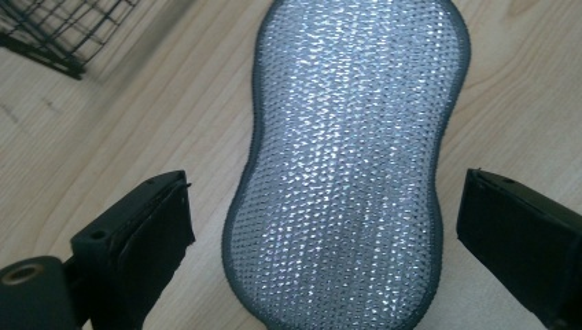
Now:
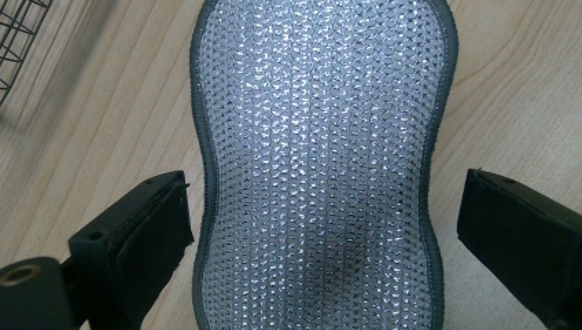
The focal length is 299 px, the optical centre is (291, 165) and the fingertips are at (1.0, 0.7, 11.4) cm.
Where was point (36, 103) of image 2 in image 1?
[118, 62]
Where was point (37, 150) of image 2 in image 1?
[111, 99]
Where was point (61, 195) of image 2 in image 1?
[121, 140]
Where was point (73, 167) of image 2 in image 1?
[137, 116]
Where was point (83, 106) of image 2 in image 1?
[157, 68]
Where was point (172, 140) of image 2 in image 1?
[226, 104]
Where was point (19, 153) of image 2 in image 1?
[95, 100]
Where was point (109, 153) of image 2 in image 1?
[170, 108]
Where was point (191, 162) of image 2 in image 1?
[239, 125]
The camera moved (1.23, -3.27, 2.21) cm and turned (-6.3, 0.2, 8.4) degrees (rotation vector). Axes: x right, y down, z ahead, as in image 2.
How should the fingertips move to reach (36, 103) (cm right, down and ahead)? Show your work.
Match in image 1: (118, 62)
Lens distortion: small
Corrected for the turn = (118, 62) rotated by (6.3, -0.2, -8.4) degrees = (93, 52)
Shift in x = 93 - 36 = 57 px
Pixels from centre = 93 - 291 = -198 px
Depth = (focal length * move right - pixels from centre * move ahead) / shift = (299 * 1.23 - (-198) * 2.21) / 57 = (367.77 - (-437.58)) / 57 = 805.35 / 57 = 14.1 cm
Right of the camera ~ -12.2 cm
Down from the camera ~ -2.9 cm
From the fingertips = (right, down, depth) - fingertips = (-12.2, -2.9, 14.1) - (1.0, 0.7, 11.4) = (-13.2, -3.6, 2.7) cm
Between the fingers? no
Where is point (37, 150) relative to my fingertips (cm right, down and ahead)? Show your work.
Match in image 1: (111, 99)
Lens distortion: small
Corrected for the turn = (111, 99) rotated by (6.3, -0.2, -8.4) degrees = (94, 92)
Shift in y = 92 - 150 = -58 px
Pixels from centre = 92 - 165 = -73 px
Depth = (focal length * move down - pixels from centre * move ahead) / shift = (299 * (-3.27) - (-73) * 2.21) / (-58) = (-977.73 - (-161.33)) / (-58) = -816.4 / (-58) = 14.1 cm
Right of the camera = (x - centre x) * depth / focal length = (37 - 291) * 14.1 / 299 = -12.0 cm
Down from the camera = (y - centre y) * depth / focal length = (150 - 165) * 14.1 / 299 = -0.7 cm
From the fingertips = (right, down, depth) - fingertips = (-12.0, -0.7, 14.1) - (1.0, 0.7, 11.4) = (-13.0, -1.4, 2.7) cm
Between the fingers? no
